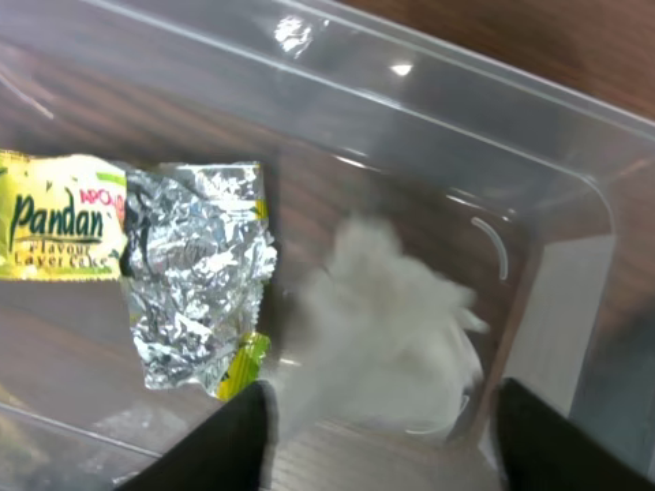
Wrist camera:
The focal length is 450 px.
Looking at the image, the snack wrapper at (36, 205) is positioned relative to the white tissue in this vertical direction: up.
The snack wrapper is out of line with the gripper, and to fix that it must be moved in the image to the right.
Measured against the snack wrapper, the white tissue falls to the right in the image.
